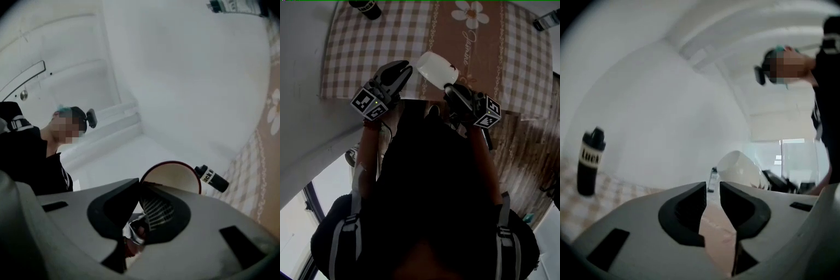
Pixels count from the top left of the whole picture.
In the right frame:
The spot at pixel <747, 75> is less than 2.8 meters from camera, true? Yes
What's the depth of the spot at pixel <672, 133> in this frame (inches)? 23.6 inches
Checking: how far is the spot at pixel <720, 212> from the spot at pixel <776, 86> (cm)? 256.4 centimeters
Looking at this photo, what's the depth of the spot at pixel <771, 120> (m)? 1.969 meters
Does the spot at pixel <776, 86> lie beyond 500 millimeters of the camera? Yes
